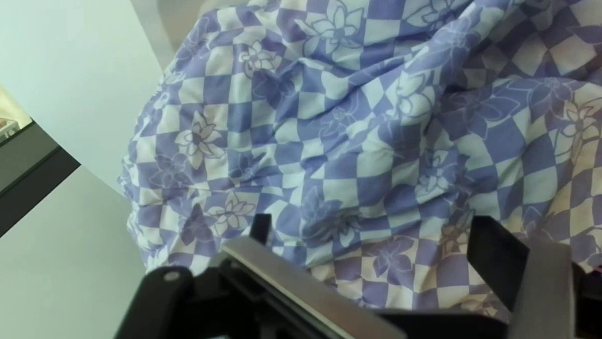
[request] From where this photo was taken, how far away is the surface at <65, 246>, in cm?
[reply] Maybe 106.6 cm.
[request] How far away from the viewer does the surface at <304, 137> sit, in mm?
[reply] Maybe 191 mm.
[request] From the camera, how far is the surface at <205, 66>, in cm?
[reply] It's about 19.3 cm away.
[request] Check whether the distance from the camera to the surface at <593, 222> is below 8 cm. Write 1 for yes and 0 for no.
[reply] 0
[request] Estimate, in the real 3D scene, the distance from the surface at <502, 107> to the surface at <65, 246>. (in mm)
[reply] approx 1213 mm
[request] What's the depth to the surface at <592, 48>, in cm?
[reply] The camera is 16.7 cm from the surface at <592, 48>.
